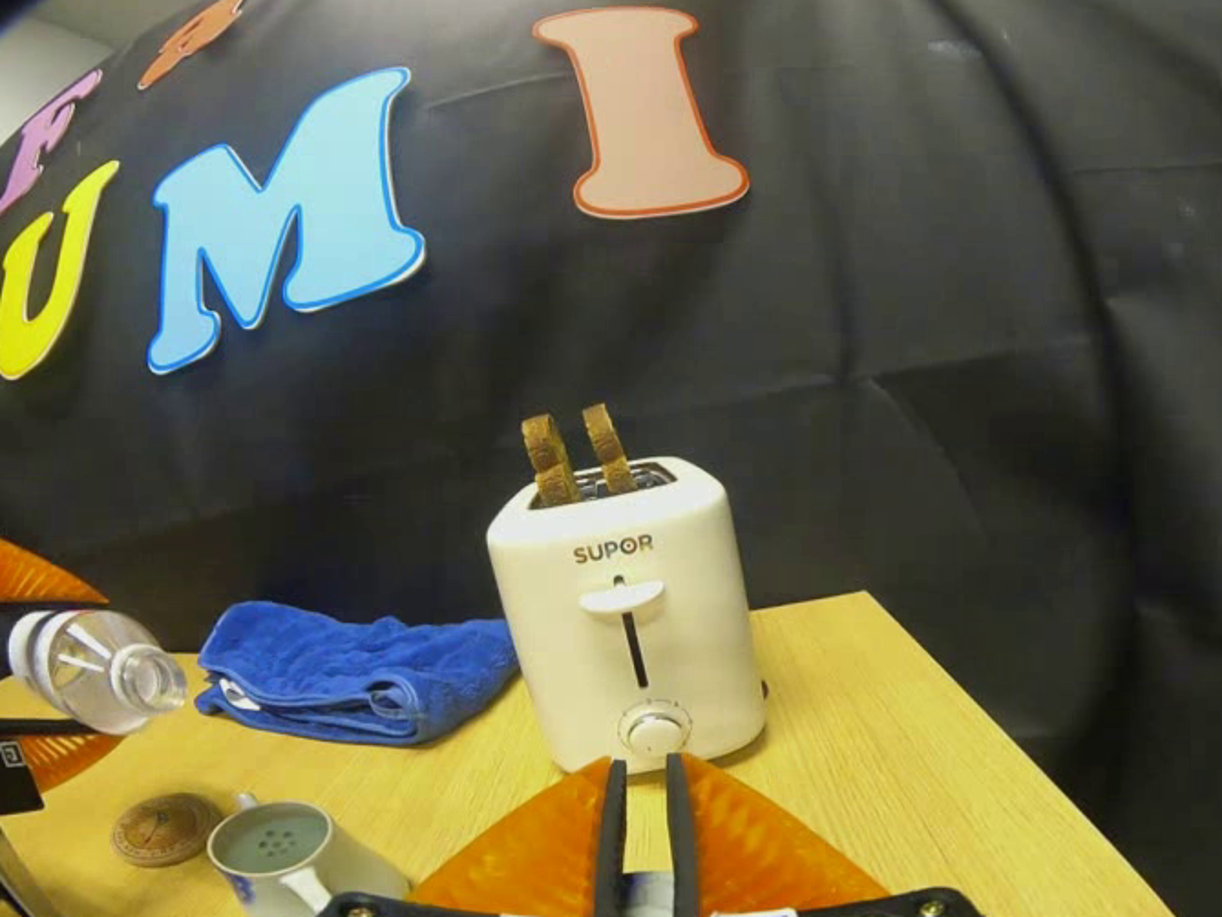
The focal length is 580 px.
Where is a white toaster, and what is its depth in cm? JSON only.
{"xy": [614, 567], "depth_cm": 25.2}
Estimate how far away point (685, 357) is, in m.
0.481
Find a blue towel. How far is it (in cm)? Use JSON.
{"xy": [315, 676], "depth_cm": 41.1}
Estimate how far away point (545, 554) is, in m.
0.254
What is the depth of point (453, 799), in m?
0.276
